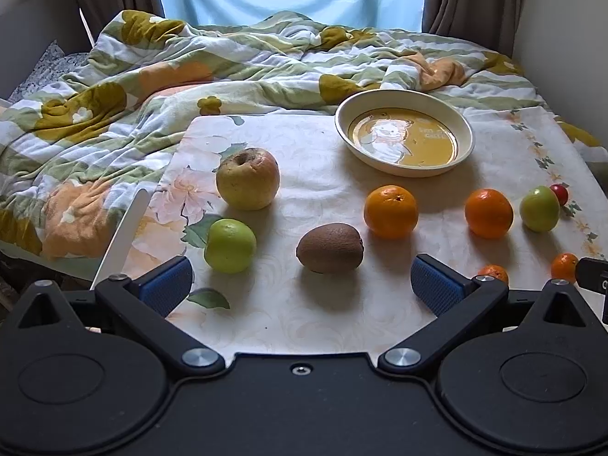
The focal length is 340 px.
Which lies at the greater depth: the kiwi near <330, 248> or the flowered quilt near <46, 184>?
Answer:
flowered quilt
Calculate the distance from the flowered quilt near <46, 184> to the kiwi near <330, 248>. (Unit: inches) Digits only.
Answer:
30.2
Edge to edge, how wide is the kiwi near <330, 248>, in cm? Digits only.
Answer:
6.1
